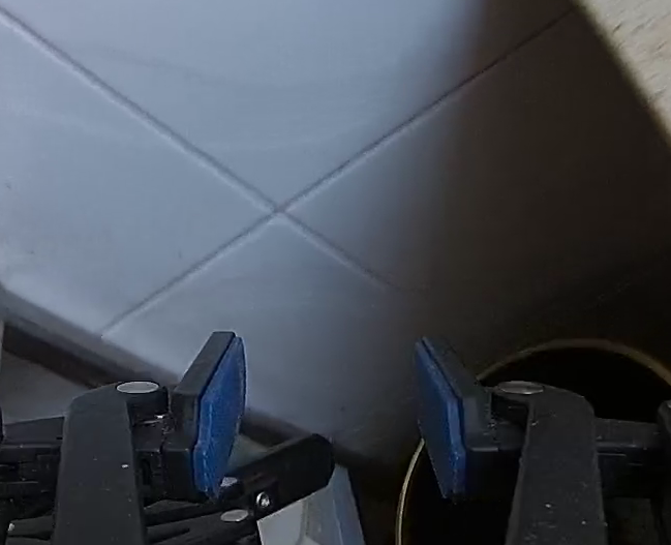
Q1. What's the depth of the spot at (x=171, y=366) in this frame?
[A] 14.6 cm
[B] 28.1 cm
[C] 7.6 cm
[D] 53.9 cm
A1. D

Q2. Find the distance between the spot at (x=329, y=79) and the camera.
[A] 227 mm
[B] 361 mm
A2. B

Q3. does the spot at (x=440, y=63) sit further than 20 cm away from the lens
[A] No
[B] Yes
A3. B

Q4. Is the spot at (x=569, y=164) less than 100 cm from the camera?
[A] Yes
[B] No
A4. A

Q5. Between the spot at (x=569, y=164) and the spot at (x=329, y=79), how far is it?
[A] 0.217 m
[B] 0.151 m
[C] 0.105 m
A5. B

